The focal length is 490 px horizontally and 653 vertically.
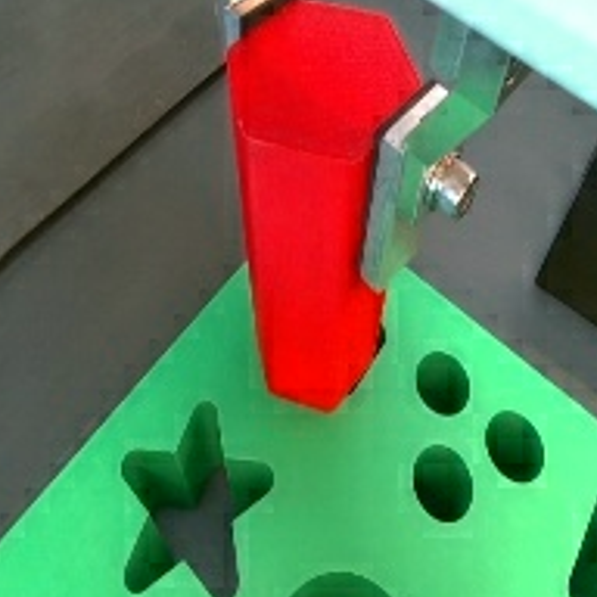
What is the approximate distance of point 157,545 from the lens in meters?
0.186

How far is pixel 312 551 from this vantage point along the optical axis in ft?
0.557

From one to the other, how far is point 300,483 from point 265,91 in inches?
4.27

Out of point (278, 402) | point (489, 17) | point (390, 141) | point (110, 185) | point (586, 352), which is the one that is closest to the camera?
point (489, 17)

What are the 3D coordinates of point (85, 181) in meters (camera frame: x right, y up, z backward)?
(-0.139, 0.057, -0.313)

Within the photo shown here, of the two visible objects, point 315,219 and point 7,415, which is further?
point 7,415

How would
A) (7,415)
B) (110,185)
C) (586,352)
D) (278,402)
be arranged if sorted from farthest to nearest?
(110,185), (586,352), (7,415), (278,402)

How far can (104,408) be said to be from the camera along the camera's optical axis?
0.246 m

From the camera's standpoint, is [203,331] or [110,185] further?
[110,185]

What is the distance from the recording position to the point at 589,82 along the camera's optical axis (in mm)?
70

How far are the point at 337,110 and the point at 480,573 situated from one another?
12.7cm

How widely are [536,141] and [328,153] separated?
29.2 cm

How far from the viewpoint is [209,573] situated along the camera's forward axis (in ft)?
0.688

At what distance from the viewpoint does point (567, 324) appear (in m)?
0.275

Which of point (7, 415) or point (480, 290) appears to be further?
point (480, 290)

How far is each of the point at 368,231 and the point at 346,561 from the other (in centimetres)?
9.1

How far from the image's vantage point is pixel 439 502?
20.5 centimetres

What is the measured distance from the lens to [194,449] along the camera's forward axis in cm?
20.3

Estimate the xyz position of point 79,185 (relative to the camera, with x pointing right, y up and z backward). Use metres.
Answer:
(-0.142, 0.055, -0.310)

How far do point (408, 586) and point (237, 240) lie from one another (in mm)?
182

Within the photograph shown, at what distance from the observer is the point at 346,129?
11.4 centimetres

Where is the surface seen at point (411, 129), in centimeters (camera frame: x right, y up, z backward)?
(2.5, 2.8, -10.8)

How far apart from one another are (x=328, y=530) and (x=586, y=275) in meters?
0.185
